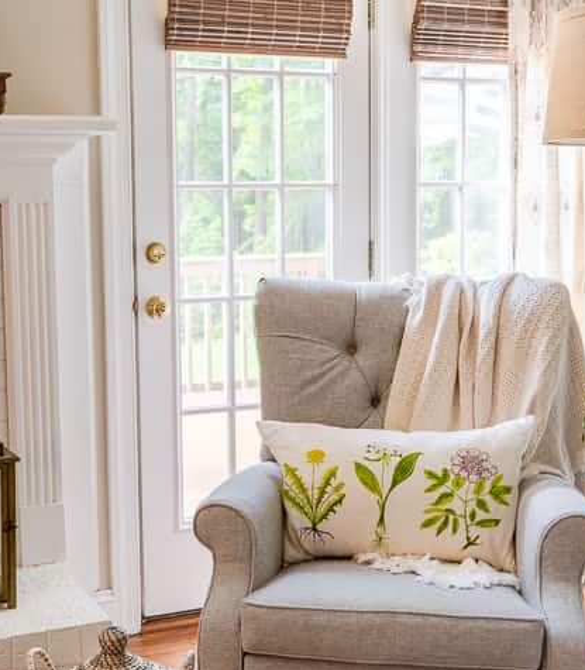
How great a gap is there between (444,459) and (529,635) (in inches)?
17.5

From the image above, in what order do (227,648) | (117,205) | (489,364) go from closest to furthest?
(227,648) → (489,364) → (117,205)

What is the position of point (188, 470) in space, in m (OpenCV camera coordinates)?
(-0.30, 0.39, 3.35)

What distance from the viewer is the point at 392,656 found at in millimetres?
2129

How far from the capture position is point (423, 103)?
3526mm

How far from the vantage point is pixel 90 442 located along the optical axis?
3084 mm

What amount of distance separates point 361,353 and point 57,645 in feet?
3.14

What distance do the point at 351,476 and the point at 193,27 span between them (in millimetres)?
1384

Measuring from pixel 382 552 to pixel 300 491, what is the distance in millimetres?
210

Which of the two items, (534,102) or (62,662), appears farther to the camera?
(534,102)

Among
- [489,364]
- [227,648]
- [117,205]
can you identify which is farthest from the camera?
[117,205]

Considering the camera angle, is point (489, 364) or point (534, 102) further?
point (534, 102)

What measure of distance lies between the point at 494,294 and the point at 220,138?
1000 millimetres

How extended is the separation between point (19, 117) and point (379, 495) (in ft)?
4.00

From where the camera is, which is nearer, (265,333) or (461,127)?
(265,333)

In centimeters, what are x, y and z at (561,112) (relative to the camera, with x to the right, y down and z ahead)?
(59, -49, 253)

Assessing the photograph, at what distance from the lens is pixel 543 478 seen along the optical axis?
8.09ft

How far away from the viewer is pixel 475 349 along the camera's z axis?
2661 millimetres

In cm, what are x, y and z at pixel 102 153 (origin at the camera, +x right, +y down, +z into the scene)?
(-51, -49, 305)

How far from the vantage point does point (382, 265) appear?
3503 mm

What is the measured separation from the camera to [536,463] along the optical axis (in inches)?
101

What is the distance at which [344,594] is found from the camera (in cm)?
219

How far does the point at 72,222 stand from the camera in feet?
9.90
